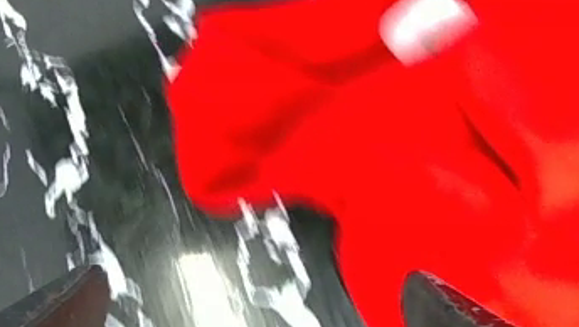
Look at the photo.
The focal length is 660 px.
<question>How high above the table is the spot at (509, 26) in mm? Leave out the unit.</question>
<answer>15</answer>
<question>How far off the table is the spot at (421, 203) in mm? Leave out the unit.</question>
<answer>0</answer>
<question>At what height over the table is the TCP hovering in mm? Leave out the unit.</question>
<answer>94</answer>
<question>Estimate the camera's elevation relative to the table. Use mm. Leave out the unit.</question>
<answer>237</answer>
